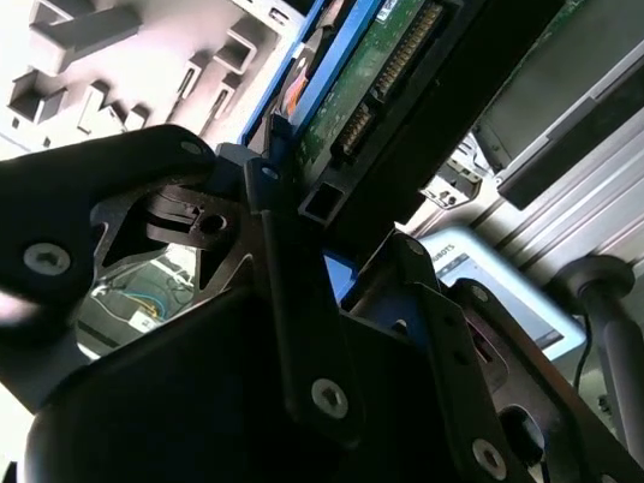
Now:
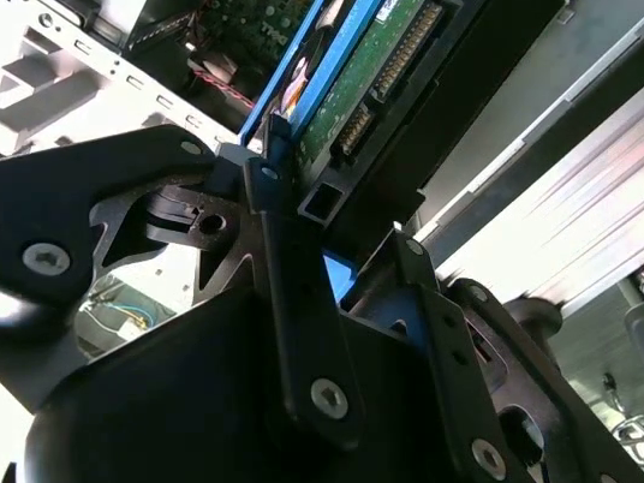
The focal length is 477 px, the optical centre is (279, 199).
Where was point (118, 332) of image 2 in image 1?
[129, 321]
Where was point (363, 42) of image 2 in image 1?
moved
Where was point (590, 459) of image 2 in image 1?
on the gripper
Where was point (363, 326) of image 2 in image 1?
on the gripper
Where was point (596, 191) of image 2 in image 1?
out of view
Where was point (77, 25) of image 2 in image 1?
out of view
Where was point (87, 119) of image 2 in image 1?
[126, 58]
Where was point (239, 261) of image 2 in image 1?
on the gripper
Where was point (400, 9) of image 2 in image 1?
moved
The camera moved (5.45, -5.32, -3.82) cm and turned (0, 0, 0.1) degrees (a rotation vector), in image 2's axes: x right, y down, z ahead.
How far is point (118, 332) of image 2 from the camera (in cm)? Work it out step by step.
In image 1: (129, 321)
Lens distortion: small
Without the rotation = (129, 321) rotated by (0, 0, -0.1) degrees = (129, 321)
Shift in x = 129 - 118 = 11 px
Pixels from centre = 129 - 279 = -150 px
Depth = (focal length * move right - pixels from centre * move ahead) / shift = (477 * 5.45 - (-150) * (-3.82)) / 11 = (2599.65 - 573) / 11 = 2026.65 / 11 = 184.2 cm
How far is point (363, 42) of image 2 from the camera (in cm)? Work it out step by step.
In image 1: it moved, so can't triangulate
Estimated depth ≈ 13.4 cm
